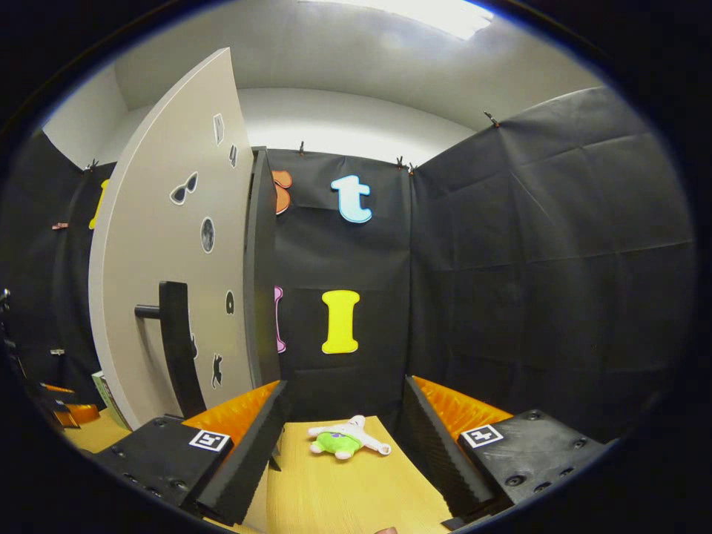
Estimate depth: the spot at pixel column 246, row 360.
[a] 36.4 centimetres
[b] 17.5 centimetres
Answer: a
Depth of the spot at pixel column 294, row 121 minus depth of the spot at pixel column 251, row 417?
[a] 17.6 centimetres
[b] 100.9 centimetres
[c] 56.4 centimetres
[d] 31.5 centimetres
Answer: b
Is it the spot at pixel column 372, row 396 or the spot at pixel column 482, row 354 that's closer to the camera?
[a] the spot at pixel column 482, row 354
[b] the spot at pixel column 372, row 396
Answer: a
